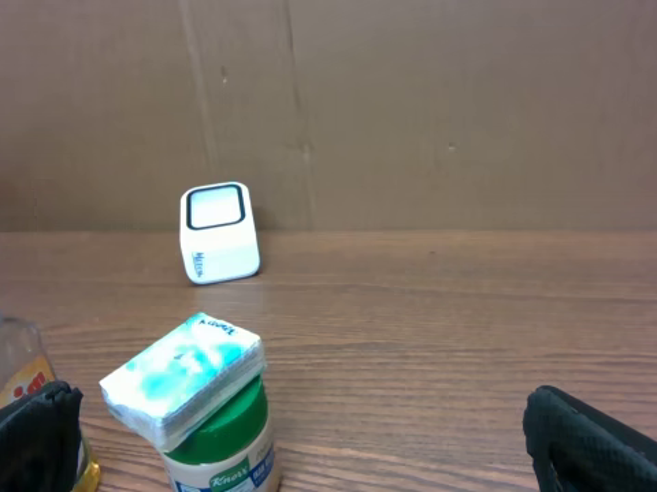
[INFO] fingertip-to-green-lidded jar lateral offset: left by 4.9 cm
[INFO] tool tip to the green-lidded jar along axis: 9.2 cm
